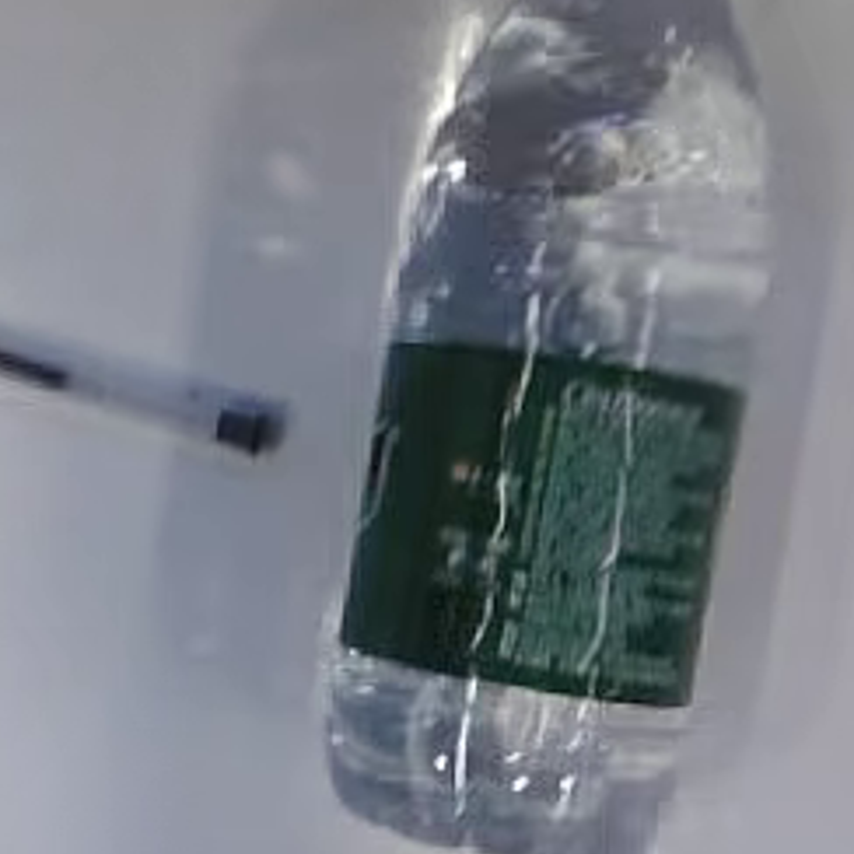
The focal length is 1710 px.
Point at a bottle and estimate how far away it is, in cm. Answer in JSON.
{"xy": [586, 246], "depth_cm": 26.6}
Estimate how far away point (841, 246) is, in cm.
31.5
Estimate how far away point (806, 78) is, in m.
0.314
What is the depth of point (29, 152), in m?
0.331
